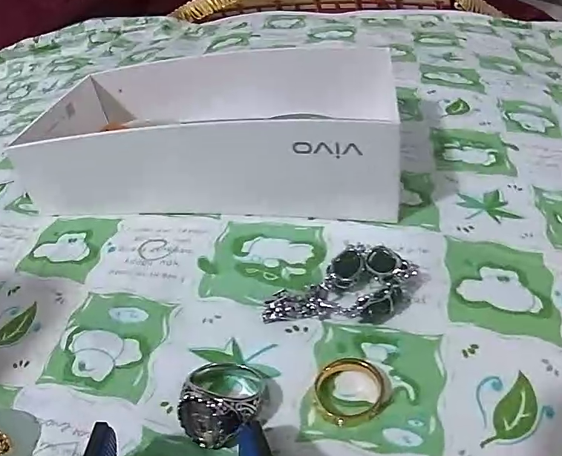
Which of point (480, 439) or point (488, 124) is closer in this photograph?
point (480, 439)

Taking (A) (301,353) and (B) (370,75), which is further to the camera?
(B) (370,75)

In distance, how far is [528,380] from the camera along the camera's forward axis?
0.125 m

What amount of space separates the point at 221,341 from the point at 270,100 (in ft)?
0.530

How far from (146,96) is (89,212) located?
9.6 cm

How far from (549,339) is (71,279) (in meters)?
0.190

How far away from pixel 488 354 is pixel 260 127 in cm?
11.3

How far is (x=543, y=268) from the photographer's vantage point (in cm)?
15.9

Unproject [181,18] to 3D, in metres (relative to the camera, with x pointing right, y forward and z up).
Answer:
(-0.106, 0.515, 0.263)

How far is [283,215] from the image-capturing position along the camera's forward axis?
0.643ft

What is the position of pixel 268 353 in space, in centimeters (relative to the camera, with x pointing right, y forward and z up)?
(-0.4, 14.3, -4.0)

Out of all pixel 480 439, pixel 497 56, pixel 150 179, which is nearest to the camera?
pixel 480 439

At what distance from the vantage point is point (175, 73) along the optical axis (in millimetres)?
260

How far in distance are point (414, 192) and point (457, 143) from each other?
0.055 m

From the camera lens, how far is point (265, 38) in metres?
0.401

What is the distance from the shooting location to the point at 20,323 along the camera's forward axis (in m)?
0.163

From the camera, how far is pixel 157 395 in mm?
133

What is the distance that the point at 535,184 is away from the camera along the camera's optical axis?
0.655ft

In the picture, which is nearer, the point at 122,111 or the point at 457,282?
the point at 457,282

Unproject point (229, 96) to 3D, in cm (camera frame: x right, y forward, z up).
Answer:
(-2.7, 26.5, 7.9)

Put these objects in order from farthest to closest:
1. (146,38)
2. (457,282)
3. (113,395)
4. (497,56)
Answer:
(146,38) → (497,56) → (457,282) → (113,395)

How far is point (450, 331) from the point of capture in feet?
0.467
